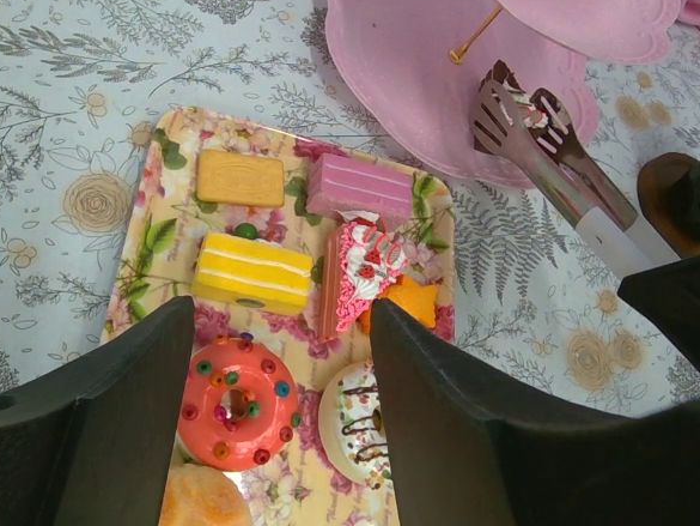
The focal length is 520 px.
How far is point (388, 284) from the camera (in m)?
0.310
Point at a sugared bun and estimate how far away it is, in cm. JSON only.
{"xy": [205, 501], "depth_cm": 24.0}
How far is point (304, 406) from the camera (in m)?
0.301
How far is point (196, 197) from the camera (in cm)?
32.5
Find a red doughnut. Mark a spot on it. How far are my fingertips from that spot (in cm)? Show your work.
Where the fingertips would meet: pixel (283, 309), depth ≈ 14.9 cm
Red doughnut: pixel (233, 435), depth ≈ 25.6 cm
Forward = object depth - fingertip depth = 25.6 - 14.9 = 10.7 cm
Right of the fingertips ≈ -2.6 cm
Down from the fingertips ≈ 7.7 cm
Total distance = √(forward² + right² + down²) = √(10.7² + (-2.6)² + 7.7²) = 13.4 cm
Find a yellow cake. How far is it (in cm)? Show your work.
Location: (251, 274)
Opposite edges: (197, 262), (309, 288)
Size in the image = √((309 - 197)² + (288 - 262)²) = 115 px
True size ≈ 6.5 cm
Depth = focal length · true size / size in the image = 520 · 6.5 / 115 = 29.4 cm
